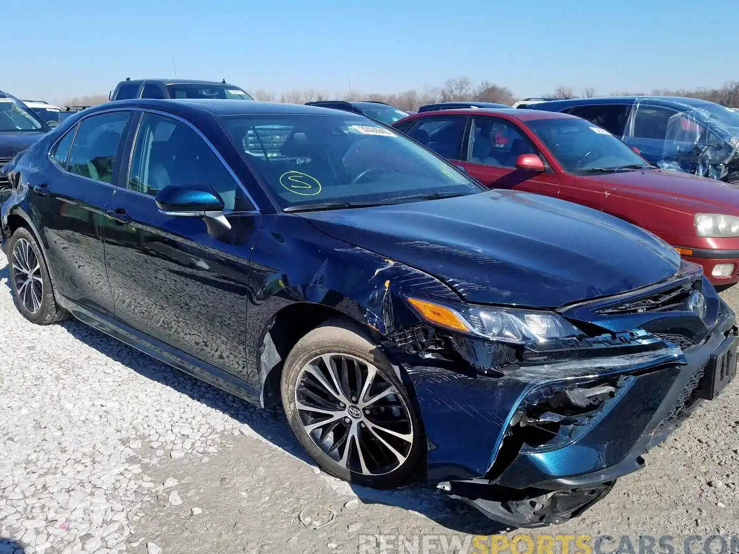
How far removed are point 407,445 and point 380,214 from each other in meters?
1.06

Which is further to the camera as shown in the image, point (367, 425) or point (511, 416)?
point (367, 425)

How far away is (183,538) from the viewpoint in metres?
2.42

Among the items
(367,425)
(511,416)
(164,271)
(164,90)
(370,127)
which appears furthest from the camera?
(164,90)

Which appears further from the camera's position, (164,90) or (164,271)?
(164,90)

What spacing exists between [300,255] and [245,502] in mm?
1078

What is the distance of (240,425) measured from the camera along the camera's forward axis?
10.8 ft

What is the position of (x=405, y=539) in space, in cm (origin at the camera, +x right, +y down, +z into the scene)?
(14, 102, 242)

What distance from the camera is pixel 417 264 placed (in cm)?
241

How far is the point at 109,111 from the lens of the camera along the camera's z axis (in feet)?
13.0

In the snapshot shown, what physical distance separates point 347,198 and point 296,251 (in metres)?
0.54

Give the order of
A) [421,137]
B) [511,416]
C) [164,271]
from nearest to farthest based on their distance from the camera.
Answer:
1. [511,416]
2. [164,271]
3. [421,137]

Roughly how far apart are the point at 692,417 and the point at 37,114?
926cm

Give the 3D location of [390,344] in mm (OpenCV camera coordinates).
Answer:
(78, 256, 2360)

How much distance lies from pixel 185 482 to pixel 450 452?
1281 mm

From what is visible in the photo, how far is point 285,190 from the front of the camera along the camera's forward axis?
2.96 meters

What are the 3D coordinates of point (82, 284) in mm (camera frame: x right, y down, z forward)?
(-1826, 49, 3950)

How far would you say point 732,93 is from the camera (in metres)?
42.4

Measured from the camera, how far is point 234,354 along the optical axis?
9.82ft

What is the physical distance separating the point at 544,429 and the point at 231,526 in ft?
4.25

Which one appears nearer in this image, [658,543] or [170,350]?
[658,543]

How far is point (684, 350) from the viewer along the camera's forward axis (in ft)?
7.79

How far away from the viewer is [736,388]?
3.61 metres
